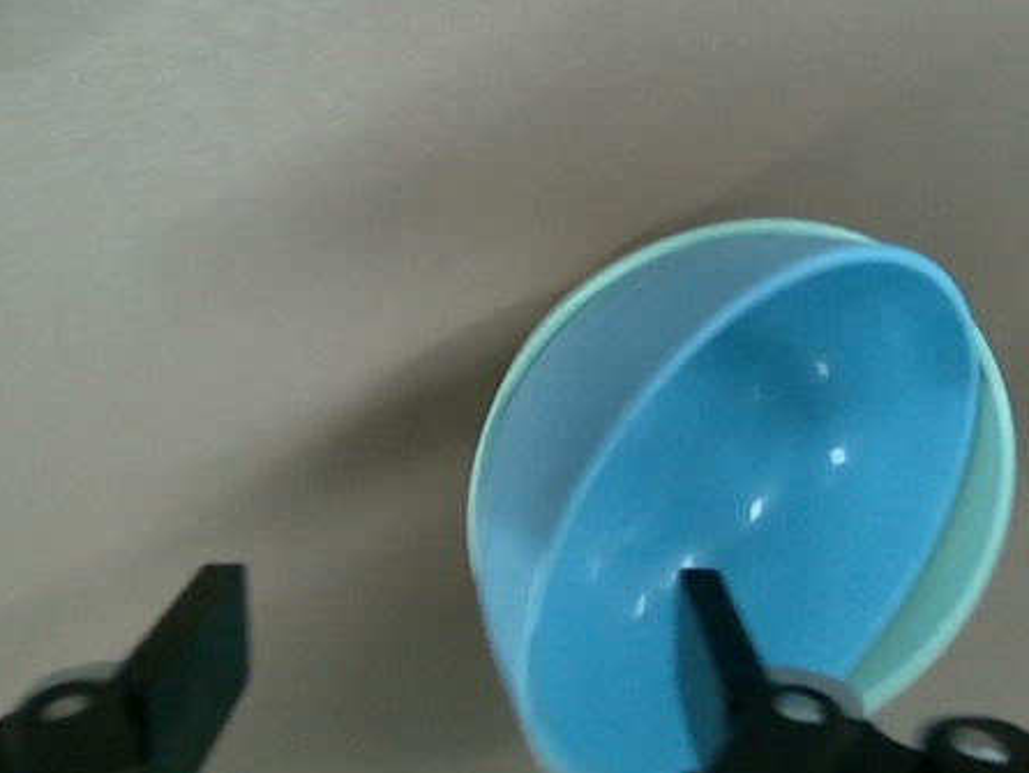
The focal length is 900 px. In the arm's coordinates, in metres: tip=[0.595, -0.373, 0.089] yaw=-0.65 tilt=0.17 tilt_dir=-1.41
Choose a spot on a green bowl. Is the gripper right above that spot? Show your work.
Green bowl: at (990, 499)
Where the gripper would land: (443, 420)
Offset right in the image ≈ 0.139 m
Offset up in the image ≈ -0.015 m
Image right, in the arm's axes = (cos(yaw), sin(yaw)) = (cos(-0.65), sin(-0.65)) = (0.796, -0.605)
Image up, in the arm's axes = (-sin(yaw), cos(yaw)) = (0.605, 0.796)
Move = offset right × image right + offset up × image up = 0.139 × (0.796, -0.605) + (-0.015) × (0.605, 0.796) = (0.102, -0.096) m
Target = tip + move = (0.595, -0.373) + (0.102, -0.096) = (0.697, -0.469) m
Distance to move = √(0.102² + (-0.096)²) = 0.140 m
Lined up (within 0.02 m)? 0.140 ≥ 0.02, so no
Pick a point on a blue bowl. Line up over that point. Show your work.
Blue bowl: at (769, 485)
Where the gripper would land: (443, 420)
Offset right in the image ≈ 0.091 m
Offset up in the image ≈ -0.020 m
Image right, in the arm's axes = (cos(yaw), sin(yaw)) = (cos(-0.65), sin(-0.65)) = (0.796, -0.605)
Image up, in the arm's axes = (-sin(yaw), cos(yaw)) = (0.605, 0.796)
Move = offset right × image right + offset up × image up = 0.091 × (0.796, -0.605) + (-0.020) × (0.605, 0.796) = (0.060, -0.071) m
Target = tip + move = (0.595, -0.373) + (0.060, -0.071) = (0.655, -0.444) m
Distance to move = √(0.060² + (-0.071)²) = 0.093 m
Lined up already (within 0.02 m)? 0.093 ≥ 0.02, so no
